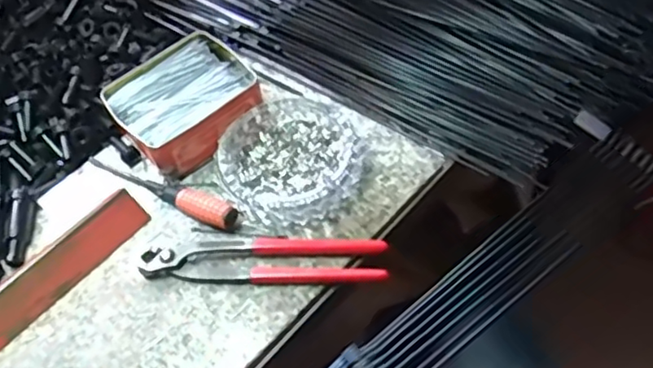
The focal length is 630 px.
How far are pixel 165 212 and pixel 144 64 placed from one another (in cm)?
15.0

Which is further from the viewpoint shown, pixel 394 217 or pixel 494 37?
pixel 494 37

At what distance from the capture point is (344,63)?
0.641m

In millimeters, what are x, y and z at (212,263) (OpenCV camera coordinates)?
(-94, 65, 516)

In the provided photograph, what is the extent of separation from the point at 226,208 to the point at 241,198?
15mm

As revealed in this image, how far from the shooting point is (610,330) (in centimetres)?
126.1

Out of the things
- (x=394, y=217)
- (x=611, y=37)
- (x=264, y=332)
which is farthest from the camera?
(x=611, y=37)

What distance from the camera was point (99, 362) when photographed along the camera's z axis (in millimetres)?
477

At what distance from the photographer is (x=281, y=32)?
25.99 inches

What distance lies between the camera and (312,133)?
1.876 feet

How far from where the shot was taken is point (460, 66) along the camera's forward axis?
0.613m

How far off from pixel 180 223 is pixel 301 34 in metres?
0.245

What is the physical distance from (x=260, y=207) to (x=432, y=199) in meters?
0.753

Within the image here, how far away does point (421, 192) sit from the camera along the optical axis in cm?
54.4

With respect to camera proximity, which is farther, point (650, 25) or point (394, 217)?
point (650, 25)

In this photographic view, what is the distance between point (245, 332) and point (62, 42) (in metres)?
0.363

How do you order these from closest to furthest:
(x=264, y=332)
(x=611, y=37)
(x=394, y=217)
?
1. (x=264, y=332)
2. (x=394, y=217)
3. (x=611, y=37)

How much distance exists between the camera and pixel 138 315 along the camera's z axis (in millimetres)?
497

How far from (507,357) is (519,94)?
244 mm

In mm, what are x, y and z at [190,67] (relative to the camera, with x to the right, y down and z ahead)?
(-130, -112, 601)

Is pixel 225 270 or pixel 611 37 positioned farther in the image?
pixel 611 37

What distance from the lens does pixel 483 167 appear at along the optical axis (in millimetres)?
553

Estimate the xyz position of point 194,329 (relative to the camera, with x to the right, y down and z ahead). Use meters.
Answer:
(-0.103, 0.113, 0.486)
